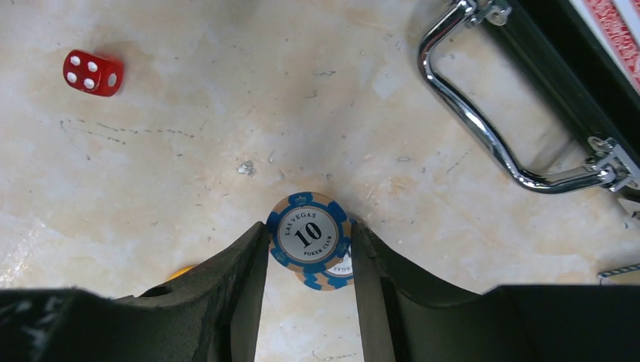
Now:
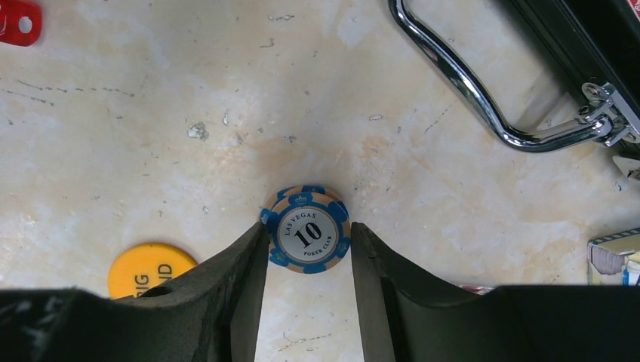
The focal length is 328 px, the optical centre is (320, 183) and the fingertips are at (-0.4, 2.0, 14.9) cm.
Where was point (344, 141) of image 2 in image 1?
[375, 179]
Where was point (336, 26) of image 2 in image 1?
[372, 80]
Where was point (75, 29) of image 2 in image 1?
[149, 82]
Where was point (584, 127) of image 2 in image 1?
[591, 174]
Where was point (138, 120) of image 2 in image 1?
[195, 157]
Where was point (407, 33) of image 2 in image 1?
[433, 88]
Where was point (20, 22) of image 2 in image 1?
[109, 78]
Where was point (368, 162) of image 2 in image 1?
[395, 198]
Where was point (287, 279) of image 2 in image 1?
[318, 301]
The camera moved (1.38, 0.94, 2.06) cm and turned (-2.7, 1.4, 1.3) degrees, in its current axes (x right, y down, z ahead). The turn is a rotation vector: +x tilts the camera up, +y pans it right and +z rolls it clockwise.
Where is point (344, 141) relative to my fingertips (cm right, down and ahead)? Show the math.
Match in image 1: (375, 179)
Lens distortion: small
Corrected for the turn = (375, 179) rotated by (2.7, -1.4, -1.3) degrees = (367, 162)
Disparity in x = 367 − 344 = 23 px
Pixels from centre = 367 − 320 = 47 px
Depth = (focal length × move right − pixels from centre × move ahead) / disparity = (328 × 1.38 − 47 × 2.06) / 23 = (452.64 − 96.82) / 23 = 355.82 / 23 = 15.5 cm
Right of the camera = (x − centre x) × depth / focal length = (344 − 320) × 15.5 / 328 = 1.1 cm
Down from the camera = (y − centre y) × depth / focal length = (141 − 183) × 15.5 / 328 = -2.0 cm
From the fingertips = (right, down, depth) − fingertips = (1.1, -2.0, 15.5) − (-0.4, 2.0, 14.9) = (1.5, -4.0, 0.6) cm
Between the fingers? no
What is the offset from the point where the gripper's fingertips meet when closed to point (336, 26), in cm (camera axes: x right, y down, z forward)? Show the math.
Match in image 1: (372, 80)
Lens distortion: small
Corrected for the turn = (372, 80) rotated by (2.7, -1.4, -1.3) degrees = (362, 62)
Disparity in y = 62 − 26 = 36 px
Pixels from centre = 62 − 183 = -121 px
Depth = (focal length × move down − pixels from centre × move ahead) / disparity = (328 × 0.94 − (-121) × 2.06) / 36 = (308.32 − (-249.26)) / 36 = 557.58 / 36 = 15.5 cm
Right of the camera = (x − centre x) × depth / focal length = (336 − 320) × 15.5 / 328 = 0.8 cm
Down from the camera = (y − centre y) × depth / focal length = (26 − 183) × 15.5 / 328 = -7.4 cm
From the fingertips = (right, down, depth) − fingertips = (0.8, -7.4, 15.5) − (-0.4, 2.0, 14.9) = (1.2, -9.4, 0.6) cm
Between the fingers? no
